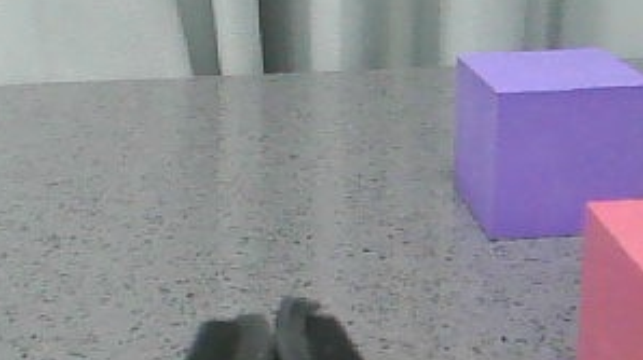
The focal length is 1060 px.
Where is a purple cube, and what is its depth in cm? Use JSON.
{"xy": [555, 123], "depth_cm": 39.3}
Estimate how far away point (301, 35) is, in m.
0.670
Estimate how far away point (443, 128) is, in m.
0.544
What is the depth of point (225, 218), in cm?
43.9
